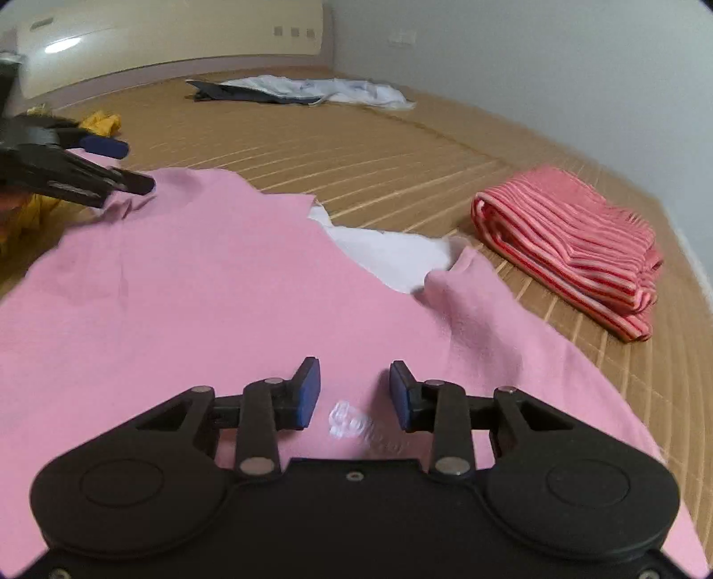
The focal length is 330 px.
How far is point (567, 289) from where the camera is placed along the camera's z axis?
234 millimetres

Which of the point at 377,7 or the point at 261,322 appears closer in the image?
the point at 261,322

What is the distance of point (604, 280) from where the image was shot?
211 millimetres

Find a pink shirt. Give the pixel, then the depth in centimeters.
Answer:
(200,276), 18.9 centimeters

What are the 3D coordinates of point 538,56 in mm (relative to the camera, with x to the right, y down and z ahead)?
(820, -1039, 1016)

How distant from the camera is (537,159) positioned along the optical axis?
0.646 meters

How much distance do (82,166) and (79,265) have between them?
7.1 cm

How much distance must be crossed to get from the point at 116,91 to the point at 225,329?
1.544 m

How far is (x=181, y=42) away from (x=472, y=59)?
4.531ft

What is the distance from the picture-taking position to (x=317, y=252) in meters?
0.209

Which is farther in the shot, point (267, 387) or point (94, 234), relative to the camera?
point (94, 234)

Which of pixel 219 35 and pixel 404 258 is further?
pixel 219 35

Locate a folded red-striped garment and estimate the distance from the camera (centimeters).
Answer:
[575,249], 24.3 centimeters

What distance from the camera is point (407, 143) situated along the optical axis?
1.717 feet

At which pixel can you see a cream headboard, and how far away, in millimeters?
(178, 35), 1032 millimeters

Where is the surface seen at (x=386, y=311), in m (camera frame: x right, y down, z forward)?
(0.019, 0.010, 0.183)

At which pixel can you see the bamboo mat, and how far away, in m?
[401, 161], 0.440 m

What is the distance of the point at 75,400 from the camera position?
119 mm

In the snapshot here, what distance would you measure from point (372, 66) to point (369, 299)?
191.0 centimetres

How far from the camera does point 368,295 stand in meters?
0.189

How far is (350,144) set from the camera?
18.48 inches
